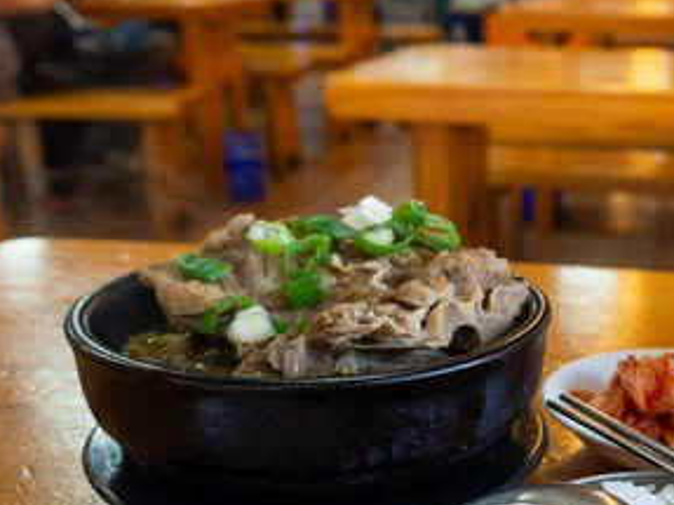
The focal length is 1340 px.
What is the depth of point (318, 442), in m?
0.430
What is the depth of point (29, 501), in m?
0.503
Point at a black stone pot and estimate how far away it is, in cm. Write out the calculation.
Location: (299, 412)
Endpoints: (83, 393), (510, 421)
Span in the image = sqrt((510 - 83)^2 + (421 - 393)^2) = 428 px
Physical span: about 14.0 cm
Distance from the camera = focal length * physical span / span in the image = 1340 * 14.0 / 428 = 43.8 cm
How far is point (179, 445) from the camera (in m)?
0.435
